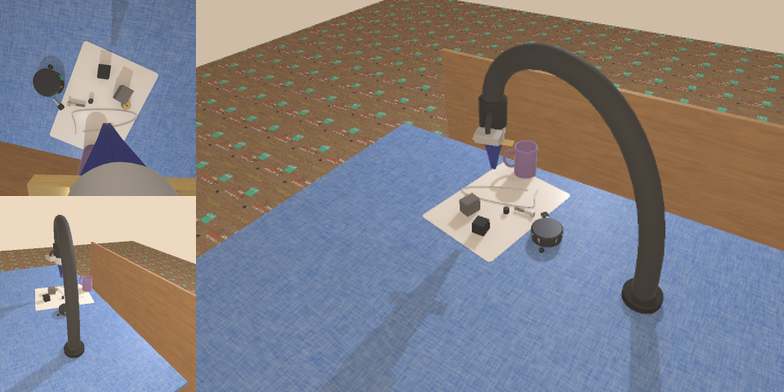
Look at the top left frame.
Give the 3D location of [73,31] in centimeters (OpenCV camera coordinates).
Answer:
(-7.6, -21.0, 23.8)

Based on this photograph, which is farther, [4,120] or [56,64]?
[4,120]

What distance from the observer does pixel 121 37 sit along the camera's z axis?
0.237 meters

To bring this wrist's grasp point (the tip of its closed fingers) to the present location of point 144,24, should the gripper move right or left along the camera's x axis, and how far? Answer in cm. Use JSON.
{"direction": "right", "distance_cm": 12.5}

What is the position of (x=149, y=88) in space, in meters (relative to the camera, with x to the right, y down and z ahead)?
(0.173, -0.031, 0.254)

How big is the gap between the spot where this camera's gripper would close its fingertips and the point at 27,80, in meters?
0.310

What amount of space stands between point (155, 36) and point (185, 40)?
3.63 inches

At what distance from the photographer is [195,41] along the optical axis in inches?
9.18

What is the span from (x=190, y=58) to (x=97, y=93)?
0.317 m

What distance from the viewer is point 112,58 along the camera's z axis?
0.802 ft

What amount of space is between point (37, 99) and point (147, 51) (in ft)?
1.337

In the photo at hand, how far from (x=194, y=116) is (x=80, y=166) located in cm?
41.3

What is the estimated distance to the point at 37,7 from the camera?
0.758ft

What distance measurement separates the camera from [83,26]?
23.5 cm

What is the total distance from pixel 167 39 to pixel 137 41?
91 millimetres

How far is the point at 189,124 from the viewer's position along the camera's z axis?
0.880 feet

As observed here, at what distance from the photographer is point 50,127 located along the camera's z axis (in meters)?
0.283

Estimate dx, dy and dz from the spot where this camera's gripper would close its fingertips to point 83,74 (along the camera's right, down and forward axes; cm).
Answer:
(-6.6, -12.7, 11.8)

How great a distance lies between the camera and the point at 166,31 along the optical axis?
23.2 centimetres

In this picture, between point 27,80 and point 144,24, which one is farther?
point 27,80

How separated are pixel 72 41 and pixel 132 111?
0.305 m

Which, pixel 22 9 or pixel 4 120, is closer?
pixel 22 9

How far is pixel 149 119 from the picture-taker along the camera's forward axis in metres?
0.269

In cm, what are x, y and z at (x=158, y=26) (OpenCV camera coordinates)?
(18.7, -21.9, 23.0)

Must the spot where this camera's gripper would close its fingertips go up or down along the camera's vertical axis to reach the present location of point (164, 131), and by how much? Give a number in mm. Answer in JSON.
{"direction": "down", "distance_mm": 75}
